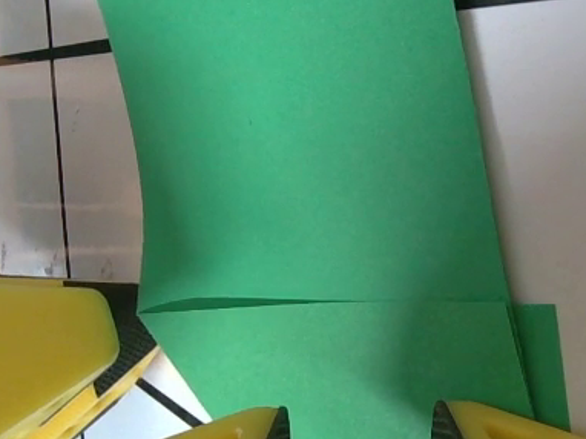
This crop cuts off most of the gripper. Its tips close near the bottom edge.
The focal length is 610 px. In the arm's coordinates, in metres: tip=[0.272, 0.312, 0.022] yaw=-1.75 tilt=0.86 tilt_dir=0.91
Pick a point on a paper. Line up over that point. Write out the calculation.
Paper: pixel (306, 145)
Going straight down, the gripper lands at: (412, 413)
Gap right in the picture ≈ -0.022 m
Gap up in the picture ≈ 0.045 m
Picture right, in the arm's axes = (cos(yaw), sin(yaw)) = (cos(-1.75), sin(-1.75)) = (-0.178, -0.984)
Picture up, in the arm's axes = (-sin(yaw), cos(yaw)) = (0.984, -0.178)
Move = gap right × picture right + gap up × picture up = -0.022 × (-0.178, -0.984) + 0.045 × (0.984, -0.178) = (0.048, 0.014) m
Target = tip + move = (0.272, 0.312) + (0.048, 0.014) = (0.320, 0.326) m
Length of the move = √(0.048² + 0.014²) = 0.050 m
Lined up already (within 0.02 m)? 0.050 ≥ 0.02, so no
